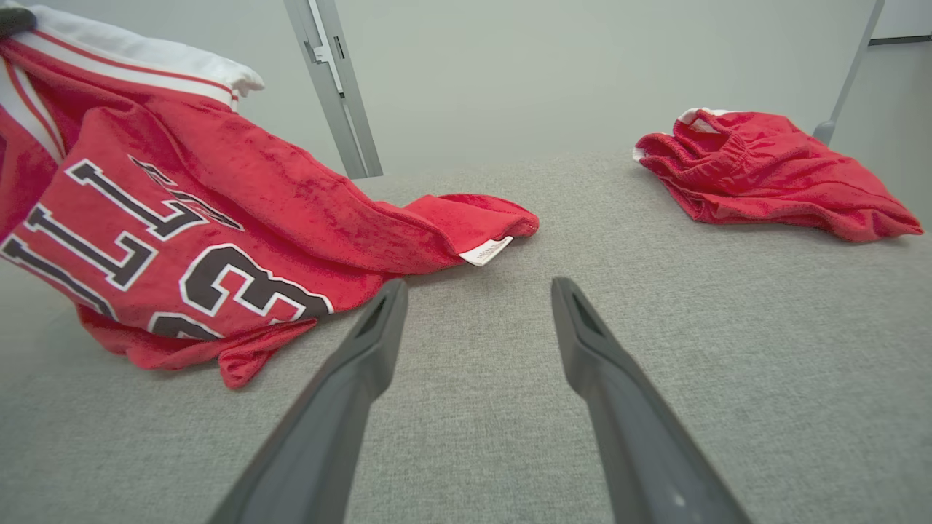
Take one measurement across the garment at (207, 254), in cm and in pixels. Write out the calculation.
Actual size ~ 15.3 cm
Opposite edges: (150, 367), (269, 134)
Apparent size = sqrt((269 - 150)**2 + (367 - 134)**2) = 262 px
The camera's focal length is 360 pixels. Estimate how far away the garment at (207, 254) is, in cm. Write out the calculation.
Depth = focal length * actual size / apparent size = 360 * 15.3 / 262 = 21.0 cm
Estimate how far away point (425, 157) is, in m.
0.75
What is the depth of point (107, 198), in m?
0.19
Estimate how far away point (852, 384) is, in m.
0.16
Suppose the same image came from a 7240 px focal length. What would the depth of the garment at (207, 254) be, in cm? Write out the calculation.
Depth = focal length * actual size / apparent size = 7240 * 15.3 / 262 = 422.8 cm
